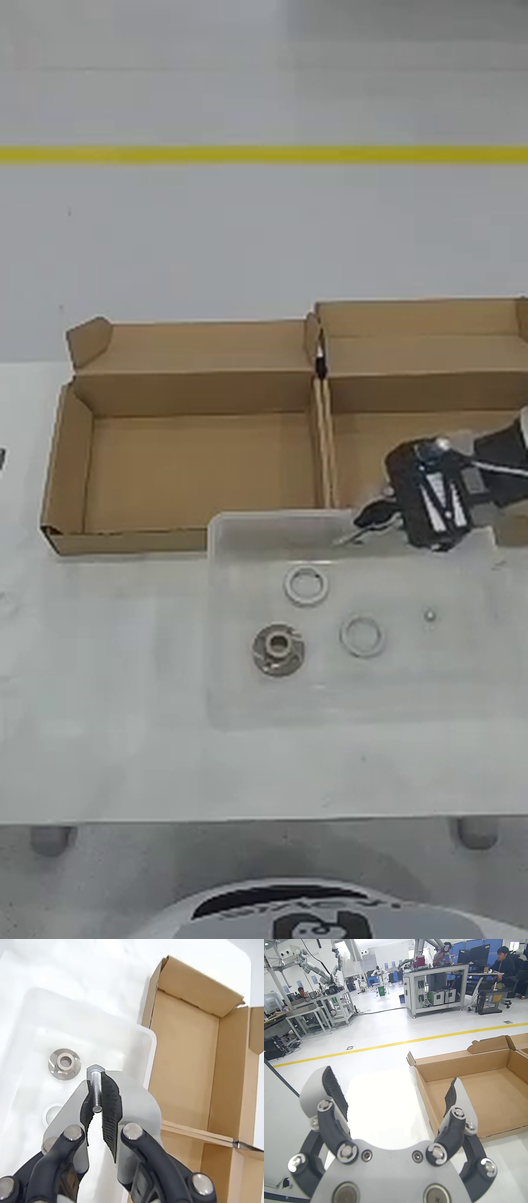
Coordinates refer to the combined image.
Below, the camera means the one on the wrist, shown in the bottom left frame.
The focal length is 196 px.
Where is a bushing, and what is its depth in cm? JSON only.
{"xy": [63, 1063], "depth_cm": 33.8}
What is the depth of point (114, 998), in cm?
40.0
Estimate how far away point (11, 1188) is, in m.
0.07
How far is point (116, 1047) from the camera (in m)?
0.38
